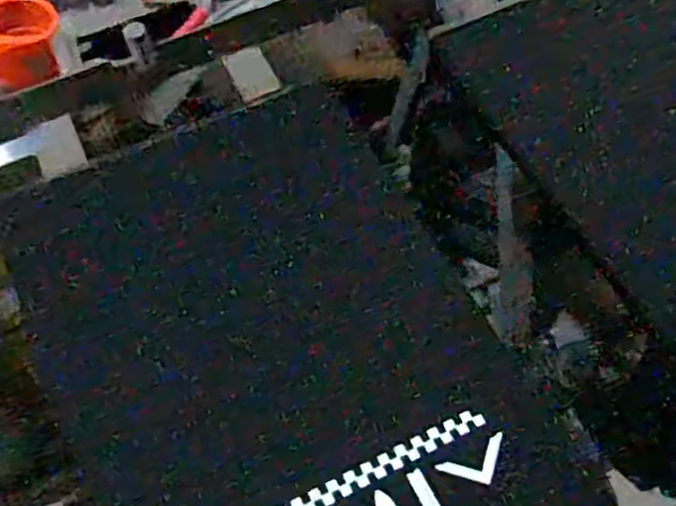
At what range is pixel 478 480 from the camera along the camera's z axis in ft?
2.057

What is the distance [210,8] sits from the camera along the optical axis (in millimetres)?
929

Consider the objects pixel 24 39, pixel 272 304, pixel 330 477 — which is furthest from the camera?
pixel 24 39

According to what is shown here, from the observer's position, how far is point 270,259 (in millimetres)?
730

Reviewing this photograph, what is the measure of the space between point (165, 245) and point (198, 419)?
0.580 feet

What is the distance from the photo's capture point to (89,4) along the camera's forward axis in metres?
0.984

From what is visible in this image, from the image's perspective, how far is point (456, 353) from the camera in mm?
682

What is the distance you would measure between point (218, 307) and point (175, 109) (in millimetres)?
290

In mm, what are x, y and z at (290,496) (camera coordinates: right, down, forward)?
(-43, 220, 631)

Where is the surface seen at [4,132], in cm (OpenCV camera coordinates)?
(-37.5, -13.1, 87.2)

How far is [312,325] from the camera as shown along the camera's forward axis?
707 millimetres

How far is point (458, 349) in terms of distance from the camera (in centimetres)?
68.3

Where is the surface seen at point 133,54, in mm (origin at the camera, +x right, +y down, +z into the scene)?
(-232, -224, 888)

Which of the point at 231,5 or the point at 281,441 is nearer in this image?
the point at 281,441

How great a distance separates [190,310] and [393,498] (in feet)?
0.859

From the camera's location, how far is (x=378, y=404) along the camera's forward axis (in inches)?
26.40

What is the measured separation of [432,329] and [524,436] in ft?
0.445

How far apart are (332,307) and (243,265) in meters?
0.097

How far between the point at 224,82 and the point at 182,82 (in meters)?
0.048

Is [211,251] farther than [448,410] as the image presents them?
Yes

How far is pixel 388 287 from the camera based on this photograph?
0.714m

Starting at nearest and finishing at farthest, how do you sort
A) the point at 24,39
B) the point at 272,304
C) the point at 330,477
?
the point at 330,477, the point at 272,304, the point at 24,39
